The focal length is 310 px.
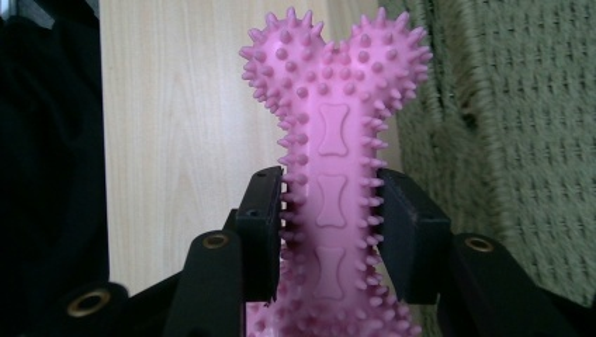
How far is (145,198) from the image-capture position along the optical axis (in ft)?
0.820

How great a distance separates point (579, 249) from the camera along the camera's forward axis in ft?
0.677

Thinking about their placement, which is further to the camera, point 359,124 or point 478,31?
point 478,31

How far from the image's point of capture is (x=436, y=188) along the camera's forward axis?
0.220 metres

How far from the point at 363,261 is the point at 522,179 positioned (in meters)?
0.203

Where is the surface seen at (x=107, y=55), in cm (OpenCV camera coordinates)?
(-16.7, -10.1, 26.8)

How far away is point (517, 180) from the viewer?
215 millimetres

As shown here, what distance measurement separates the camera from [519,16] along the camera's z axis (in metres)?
0.227

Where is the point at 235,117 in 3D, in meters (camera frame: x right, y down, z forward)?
(-0.050, -0.042, 0.248)

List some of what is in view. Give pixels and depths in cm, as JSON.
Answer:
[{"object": "spiky pink bone-shaped chew toy", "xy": [333, 174], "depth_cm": 7.6}]

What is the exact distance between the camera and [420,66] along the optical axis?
7.8 cm

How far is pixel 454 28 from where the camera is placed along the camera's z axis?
231 mm

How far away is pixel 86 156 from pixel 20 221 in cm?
8.3

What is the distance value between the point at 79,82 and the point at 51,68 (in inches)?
1.39

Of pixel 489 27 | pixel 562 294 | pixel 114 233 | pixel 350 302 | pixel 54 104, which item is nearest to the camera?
pixel 350 302

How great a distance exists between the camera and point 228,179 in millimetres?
244

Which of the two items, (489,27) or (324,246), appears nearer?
(324,246)

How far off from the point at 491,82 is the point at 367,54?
0.653 feet
